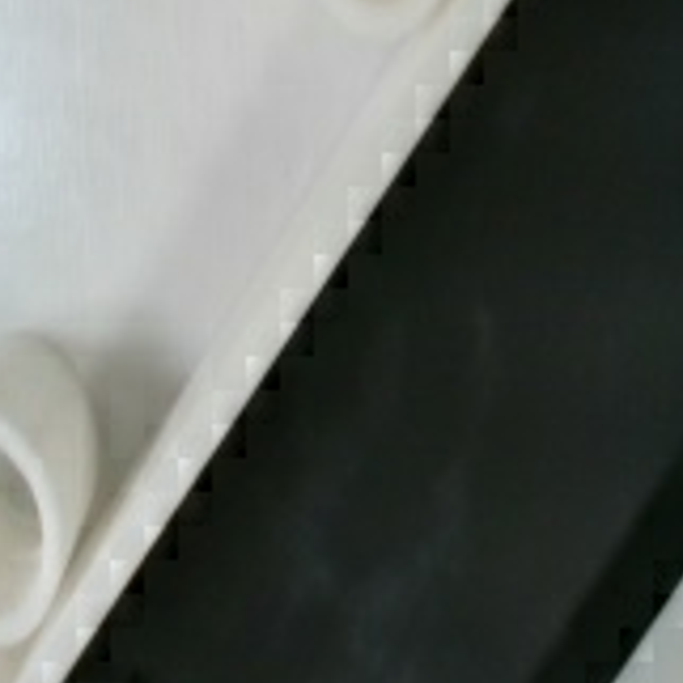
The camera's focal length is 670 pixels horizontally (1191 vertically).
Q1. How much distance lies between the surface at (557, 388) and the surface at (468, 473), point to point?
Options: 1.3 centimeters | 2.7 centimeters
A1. 2.7 centimeters

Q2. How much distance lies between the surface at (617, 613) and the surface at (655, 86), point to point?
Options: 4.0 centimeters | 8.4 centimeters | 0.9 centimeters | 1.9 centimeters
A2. 8.4 centimeters

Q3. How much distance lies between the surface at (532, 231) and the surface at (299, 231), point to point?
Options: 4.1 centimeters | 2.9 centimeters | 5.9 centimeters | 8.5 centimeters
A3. 5.9 centimeters

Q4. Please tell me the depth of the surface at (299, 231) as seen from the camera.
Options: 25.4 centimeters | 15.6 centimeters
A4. 15.6 centimeters

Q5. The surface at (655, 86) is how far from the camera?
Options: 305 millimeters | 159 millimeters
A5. 159 millimeters

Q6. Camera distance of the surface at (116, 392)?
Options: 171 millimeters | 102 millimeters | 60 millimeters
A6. 171 millimeters

